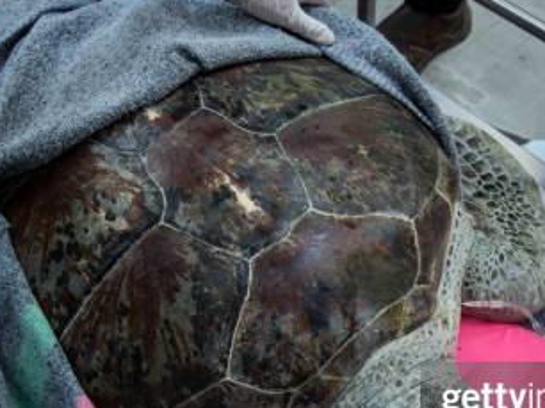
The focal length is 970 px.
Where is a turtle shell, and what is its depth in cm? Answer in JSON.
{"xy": [237, 248], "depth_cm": 116.2}
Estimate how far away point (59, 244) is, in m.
1.18
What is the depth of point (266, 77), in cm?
129.2
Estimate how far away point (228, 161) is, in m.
1.19
